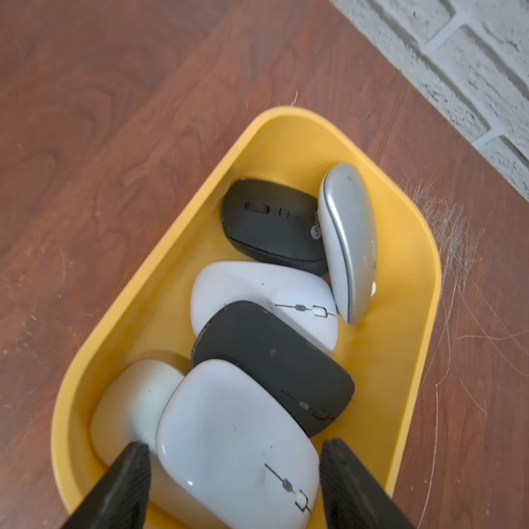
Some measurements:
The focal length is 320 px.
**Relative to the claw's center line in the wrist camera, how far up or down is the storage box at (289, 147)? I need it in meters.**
up: 0.065

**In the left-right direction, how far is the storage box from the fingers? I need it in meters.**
right: 0.035

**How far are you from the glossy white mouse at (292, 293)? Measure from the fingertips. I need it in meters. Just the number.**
0.134

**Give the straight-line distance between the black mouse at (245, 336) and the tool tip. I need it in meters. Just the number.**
0.091

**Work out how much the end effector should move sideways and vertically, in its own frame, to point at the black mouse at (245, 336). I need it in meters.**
right: 0.003; down: 0.022

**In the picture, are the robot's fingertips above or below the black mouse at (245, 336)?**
below

